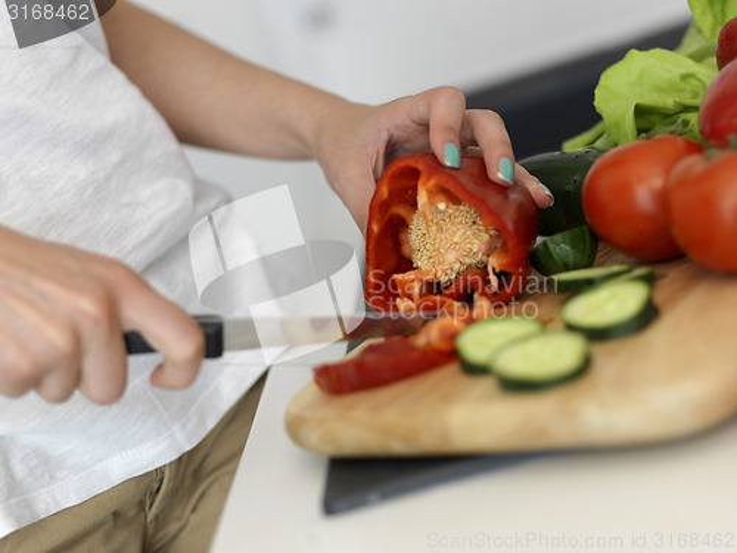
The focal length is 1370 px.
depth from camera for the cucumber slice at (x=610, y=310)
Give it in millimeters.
623 millimetres
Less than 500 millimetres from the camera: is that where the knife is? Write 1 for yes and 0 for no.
0
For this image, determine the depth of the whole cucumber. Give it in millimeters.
791 millimetres
